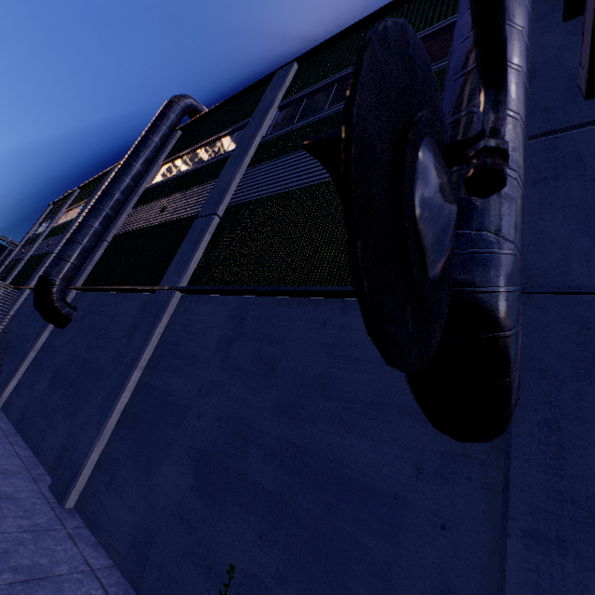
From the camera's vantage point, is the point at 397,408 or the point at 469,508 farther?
the point at 397,408

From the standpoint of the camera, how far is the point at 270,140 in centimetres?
948

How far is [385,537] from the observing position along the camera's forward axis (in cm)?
309

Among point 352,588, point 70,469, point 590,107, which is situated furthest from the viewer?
point 70,469

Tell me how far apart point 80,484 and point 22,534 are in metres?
1.36

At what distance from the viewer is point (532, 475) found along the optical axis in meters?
2.58

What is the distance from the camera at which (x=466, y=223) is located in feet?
8.59

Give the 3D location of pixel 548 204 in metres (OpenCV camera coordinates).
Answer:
(3.06, -1.12, 3.62)

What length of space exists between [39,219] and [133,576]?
36.9 meters

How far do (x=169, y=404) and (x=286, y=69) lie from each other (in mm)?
12273

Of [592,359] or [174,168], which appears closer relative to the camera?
[592,359]

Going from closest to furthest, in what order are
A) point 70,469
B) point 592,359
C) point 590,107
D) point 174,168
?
1. point 592,359
2. point 590,107
3. point 70,469
4. point 174,168

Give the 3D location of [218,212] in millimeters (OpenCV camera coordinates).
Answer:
(-2284, -2473, 8648)

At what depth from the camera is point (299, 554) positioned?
11.3ft

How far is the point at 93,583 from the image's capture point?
4227 mm

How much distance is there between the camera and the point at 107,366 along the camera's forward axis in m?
8.05

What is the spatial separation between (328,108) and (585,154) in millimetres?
6477

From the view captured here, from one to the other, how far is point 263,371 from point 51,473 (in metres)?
6.27

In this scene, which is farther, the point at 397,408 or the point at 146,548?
the point at 146,548

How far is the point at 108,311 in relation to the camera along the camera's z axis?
9.82 metres

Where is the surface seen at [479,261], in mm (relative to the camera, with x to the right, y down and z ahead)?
(1498, -295, 2451)

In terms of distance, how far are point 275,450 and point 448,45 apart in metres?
9.36

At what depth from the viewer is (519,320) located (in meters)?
2.52
